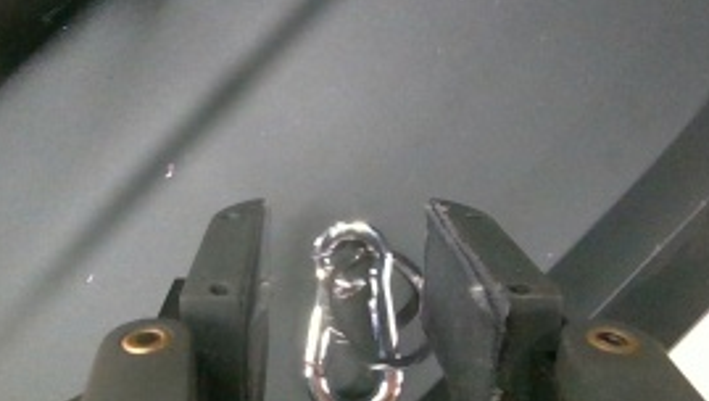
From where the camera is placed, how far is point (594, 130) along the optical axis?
6.01 inches

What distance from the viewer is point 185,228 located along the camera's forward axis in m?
0.14

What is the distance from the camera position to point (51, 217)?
13.6 centimetres

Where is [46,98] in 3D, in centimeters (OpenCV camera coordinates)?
(-7.8, -2.6, 13.7)

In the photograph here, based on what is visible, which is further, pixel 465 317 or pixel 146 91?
pixel 146 91

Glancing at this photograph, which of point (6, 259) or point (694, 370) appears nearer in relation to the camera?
point (6, 259)

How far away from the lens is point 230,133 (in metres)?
0.14

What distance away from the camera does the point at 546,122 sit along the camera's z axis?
152mm

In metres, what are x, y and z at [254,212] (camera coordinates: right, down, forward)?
(-0.018, 0.002, 0.102)

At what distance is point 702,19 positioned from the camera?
0.16 metres

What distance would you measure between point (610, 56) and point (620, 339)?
0.10m

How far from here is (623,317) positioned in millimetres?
146

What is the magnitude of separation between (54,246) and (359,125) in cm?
8.3

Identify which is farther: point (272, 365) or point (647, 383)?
point (272, 365)

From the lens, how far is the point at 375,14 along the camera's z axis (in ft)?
0.49

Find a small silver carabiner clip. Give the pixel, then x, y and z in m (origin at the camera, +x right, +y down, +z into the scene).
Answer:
[354,331], at (0.000, 0.033, 0.143)

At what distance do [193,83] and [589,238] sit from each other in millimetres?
107

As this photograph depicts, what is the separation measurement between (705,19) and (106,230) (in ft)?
0.53
